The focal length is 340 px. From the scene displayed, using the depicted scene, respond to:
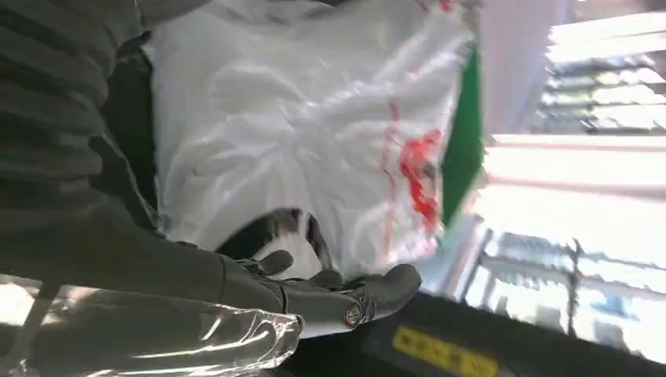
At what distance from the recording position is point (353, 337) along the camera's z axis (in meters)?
0.351
